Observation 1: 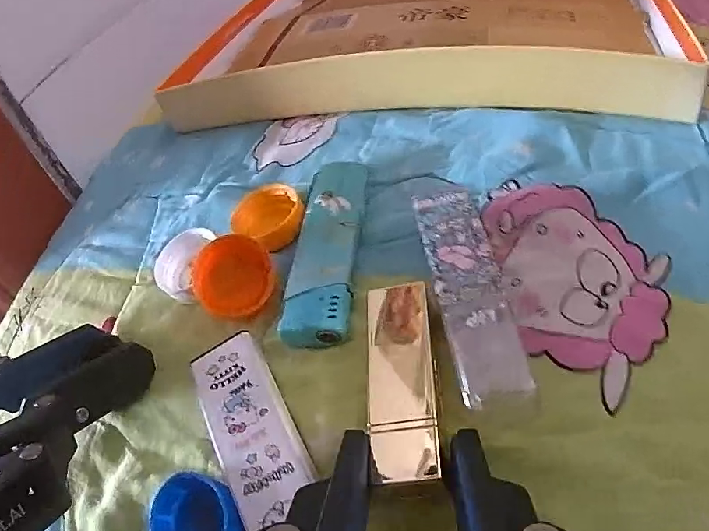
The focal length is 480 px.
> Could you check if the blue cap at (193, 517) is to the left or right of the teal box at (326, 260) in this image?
Left
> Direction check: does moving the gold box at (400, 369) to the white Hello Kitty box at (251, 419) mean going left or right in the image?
Left
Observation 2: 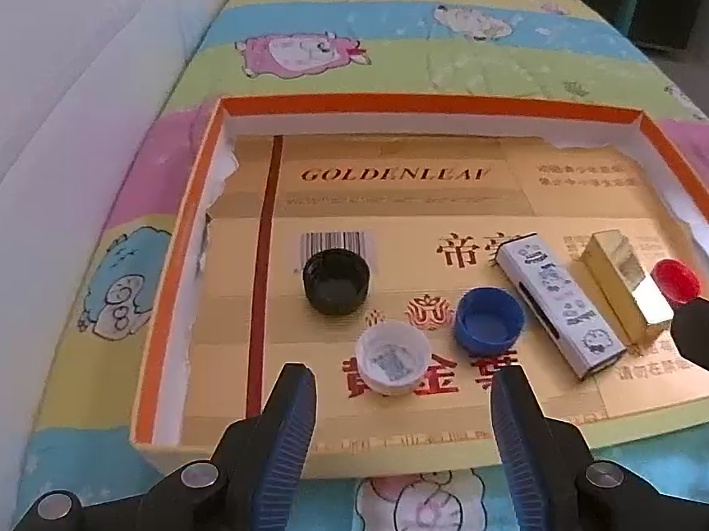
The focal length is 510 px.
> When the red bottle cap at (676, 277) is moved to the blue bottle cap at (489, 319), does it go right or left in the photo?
Left
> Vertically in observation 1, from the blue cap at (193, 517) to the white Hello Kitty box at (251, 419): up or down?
Up
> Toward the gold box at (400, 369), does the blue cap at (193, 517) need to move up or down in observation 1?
Up
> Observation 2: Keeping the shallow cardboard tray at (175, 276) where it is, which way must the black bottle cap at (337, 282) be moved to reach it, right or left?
Left
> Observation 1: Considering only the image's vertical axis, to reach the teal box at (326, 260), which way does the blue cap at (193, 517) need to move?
Up
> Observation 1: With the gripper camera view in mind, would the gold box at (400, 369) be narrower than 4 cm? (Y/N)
Y
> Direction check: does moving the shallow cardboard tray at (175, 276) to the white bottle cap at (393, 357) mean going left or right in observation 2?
Right
